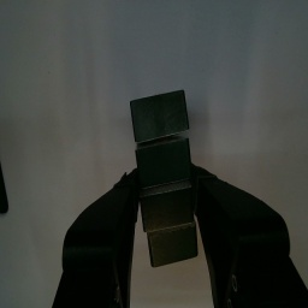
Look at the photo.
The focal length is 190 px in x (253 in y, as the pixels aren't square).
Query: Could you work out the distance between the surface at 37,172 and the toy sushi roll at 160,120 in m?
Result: approx. 0.15 m
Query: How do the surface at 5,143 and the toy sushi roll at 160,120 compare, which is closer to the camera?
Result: the toy sushi roll at 160,120
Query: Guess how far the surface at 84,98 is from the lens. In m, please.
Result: approx. 0.18 m
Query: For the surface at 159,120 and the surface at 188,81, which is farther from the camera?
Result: the surface at 188,81
